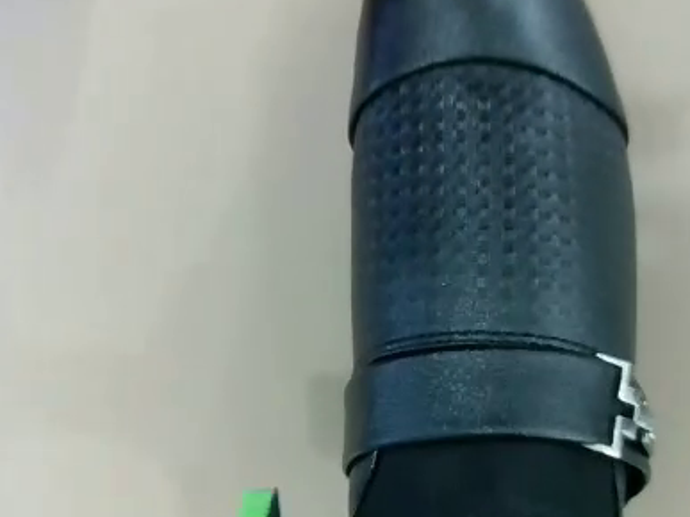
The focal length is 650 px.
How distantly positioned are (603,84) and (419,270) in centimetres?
7.5

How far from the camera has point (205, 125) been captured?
231mm

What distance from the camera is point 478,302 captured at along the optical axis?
14.5 cm

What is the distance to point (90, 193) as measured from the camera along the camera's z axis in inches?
9.68

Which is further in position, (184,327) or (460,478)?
(184,327)

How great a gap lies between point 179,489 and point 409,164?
181 mm

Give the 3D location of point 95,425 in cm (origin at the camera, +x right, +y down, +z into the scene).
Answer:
(-11.1, 7.1, 26.5)

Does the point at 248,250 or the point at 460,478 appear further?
the point at 248,250

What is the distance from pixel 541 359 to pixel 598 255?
0.103 feet

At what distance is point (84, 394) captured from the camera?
0.26 metres

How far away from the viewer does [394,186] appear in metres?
0.16

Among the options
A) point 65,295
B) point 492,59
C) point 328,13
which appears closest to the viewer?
point 492,59

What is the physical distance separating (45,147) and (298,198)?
4.41 inches

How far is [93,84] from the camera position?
0.780 feet

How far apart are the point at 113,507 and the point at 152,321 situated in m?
0.10

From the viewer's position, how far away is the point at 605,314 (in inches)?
5.78

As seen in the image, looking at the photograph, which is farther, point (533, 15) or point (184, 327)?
point (184, 327)

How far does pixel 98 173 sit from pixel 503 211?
0.542 feet

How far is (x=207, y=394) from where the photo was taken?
25.0cm

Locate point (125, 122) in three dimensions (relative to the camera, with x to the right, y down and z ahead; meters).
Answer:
(-0.084, -0.054, 0.237)

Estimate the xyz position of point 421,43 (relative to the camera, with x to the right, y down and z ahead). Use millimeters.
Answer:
(19, -57, 165)

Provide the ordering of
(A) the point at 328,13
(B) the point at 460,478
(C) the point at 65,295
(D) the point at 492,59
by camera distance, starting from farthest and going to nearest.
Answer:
(C) the point at 65,295 > (A) the point at 328,13 > (D) the point at 492,59 > (B) the point at 460,478

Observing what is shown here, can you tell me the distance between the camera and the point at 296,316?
9.28 inches
